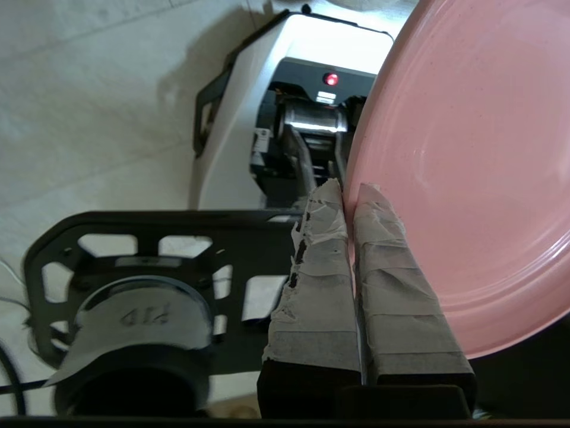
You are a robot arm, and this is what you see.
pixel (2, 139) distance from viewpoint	108 cm
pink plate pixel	(516, 166)
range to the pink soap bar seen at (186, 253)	not visible
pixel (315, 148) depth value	100 cm
